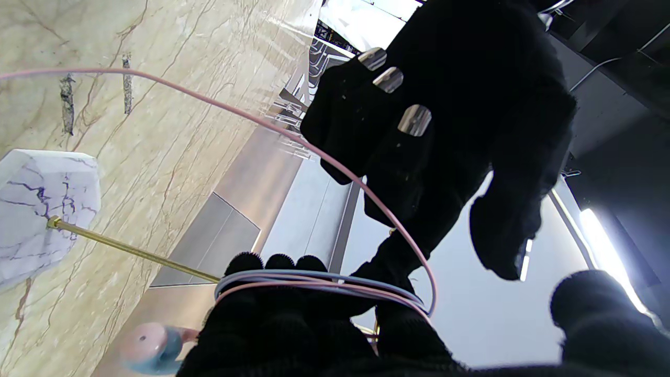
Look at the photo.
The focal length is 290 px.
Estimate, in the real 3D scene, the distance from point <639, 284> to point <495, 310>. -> Best guess: 217.7 cm.
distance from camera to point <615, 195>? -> I'd estimate 229.7 cm.
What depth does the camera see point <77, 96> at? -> 18.8 cm.
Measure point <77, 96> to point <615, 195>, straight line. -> Straight line: 324.7 cm.
